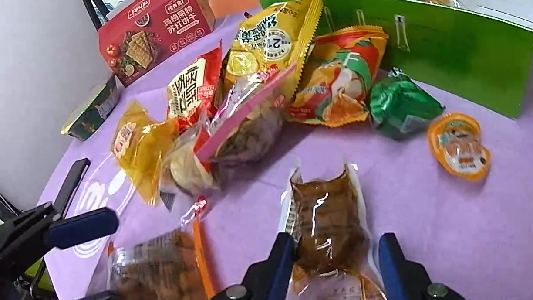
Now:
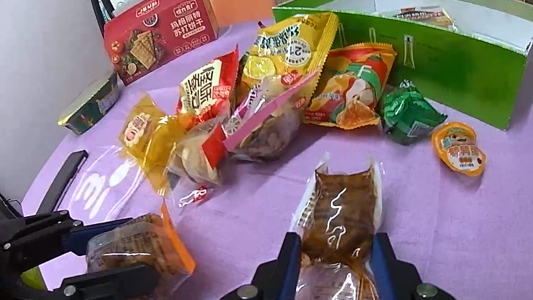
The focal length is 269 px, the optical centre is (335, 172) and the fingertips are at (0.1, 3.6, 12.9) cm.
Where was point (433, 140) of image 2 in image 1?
[428, 136]
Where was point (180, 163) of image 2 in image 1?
[168, 172]
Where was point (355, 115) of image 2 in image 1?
[341, 110]
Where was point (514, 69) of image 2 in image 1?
[523, 47]
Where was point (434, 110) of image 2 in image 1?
[431, 101]
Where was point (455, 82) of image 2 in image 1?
[455, 65]
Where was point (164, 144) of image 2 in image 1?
[151, 153]
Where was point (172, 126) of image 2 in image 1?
[157, 133]
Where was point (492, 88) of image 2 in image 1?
[498, 71]
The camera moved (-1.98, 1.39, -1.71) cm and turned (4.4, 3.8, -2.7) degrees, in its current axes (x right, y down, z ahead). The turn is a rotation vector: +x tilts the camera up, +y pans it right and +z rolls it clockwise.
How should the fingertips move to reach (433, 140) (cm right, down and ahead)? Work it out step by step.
In image 1: (428, 136)
Lens distortion: small
Corrected for the turn = (428, 136) rotated by (-4.4, -3.8, 2.7) degrees = (409, 161)
Disparity in x = 409 − 433 = -24 px
Pixels from centre = 409 − 335 = 74 px
Depth = (focal length × move right − pixels from centre × move ahead) ÷ disparity = (269 × (-1.98) − 74 × (-1.71)) ÷ (-24) = (-532.62 − (-126.54)) ÷ (-24) = -406.08 ÷ (-24) = 16.9 cm
Right of the camera ≈ 6.5 cm
Down from the camera ≈ -2.1 cm
From the fingertips = (right, down, depth) − fingertips = (6.5, -2.1, 16.9) − (0.1, 3.6, 12.9) = (6.4, -5.7, 4.0) cm
Is that point where the fingertips would close? no
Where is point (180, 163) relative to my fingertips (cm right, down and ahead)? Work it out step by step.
In image 1: (168, 172)
Lens distortion: too large to triangulate
Depth ≈ 16.5 cm
Right of the camera ≈ -10.8 cm
Down from the camera ≈ -0.6 cm
From the fingertips = (right, down, depth) − fingertips = (-10.8, -0.6, 16.5) − (0.1, 3.6, 12.9) = (-10.9, -4.2, 3.6) cm
Is that point where the fingertips would close? no
